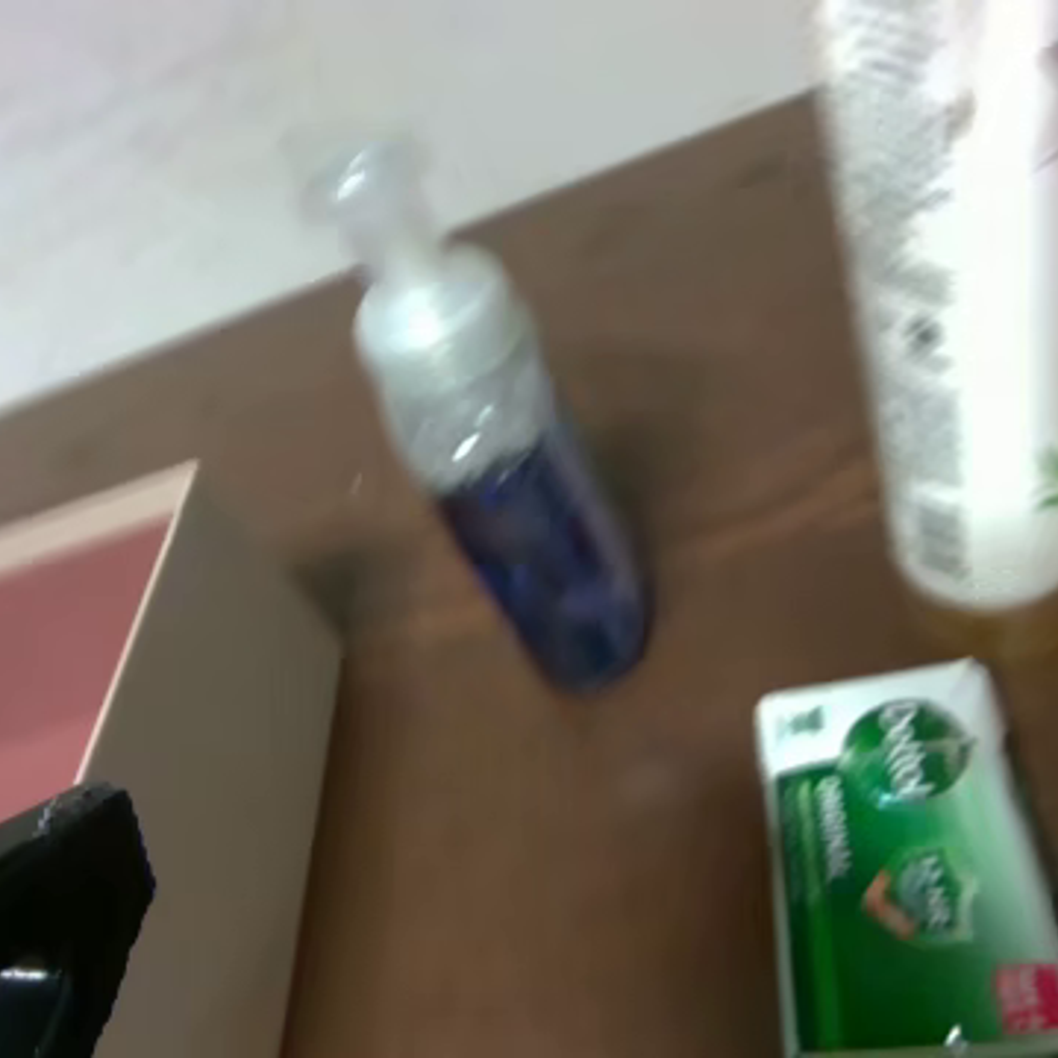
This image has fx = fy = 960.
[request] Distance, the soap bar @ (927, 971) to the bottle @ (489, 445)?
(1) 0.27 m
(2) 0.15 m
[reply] 2
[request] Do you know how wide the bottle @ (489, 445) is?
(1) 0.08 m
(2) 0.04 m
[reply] 2
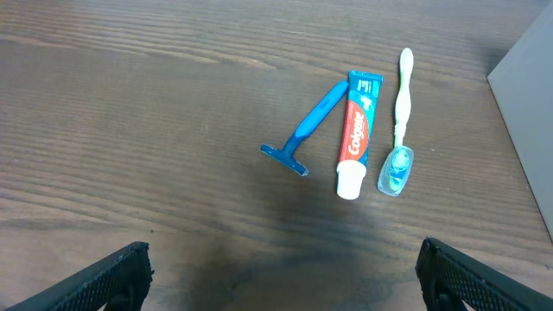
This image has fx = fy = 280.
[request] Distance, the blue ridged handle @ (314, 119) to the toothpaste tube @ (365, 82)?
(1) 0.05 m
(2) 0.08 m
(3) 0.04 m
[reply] 2
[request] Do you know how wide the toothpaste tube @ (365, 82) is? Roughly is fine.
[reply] 0.02 m.
